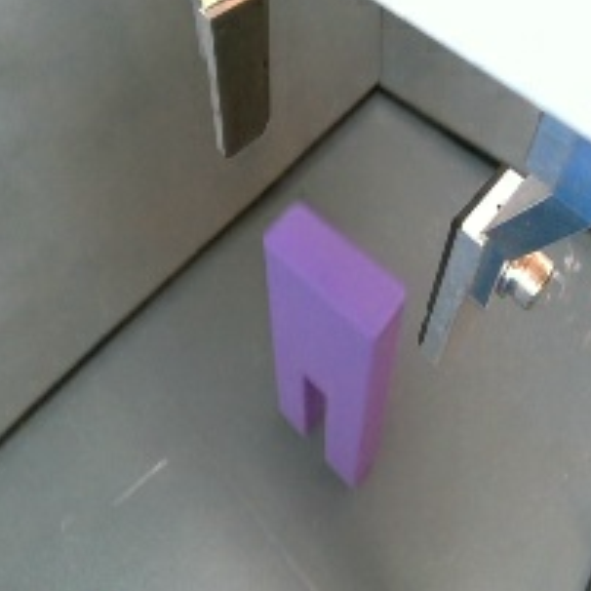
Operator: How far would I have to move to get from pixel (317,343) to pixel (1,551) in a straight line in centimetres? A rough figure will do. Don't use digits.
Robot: seventeen centimetres
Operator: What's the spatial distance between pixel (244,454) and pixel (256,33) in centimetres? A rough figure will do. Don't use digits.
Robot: fifteen centimetres
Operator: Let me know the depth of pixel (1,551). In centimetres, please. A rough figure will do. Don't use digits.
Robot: twenty-two centimetres
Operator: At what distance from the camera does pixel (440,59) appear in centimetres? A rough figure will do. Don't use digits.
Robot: thirty-five centimetres
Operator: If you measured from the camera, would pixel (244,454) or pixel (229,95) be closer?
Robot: pixel (229,95)
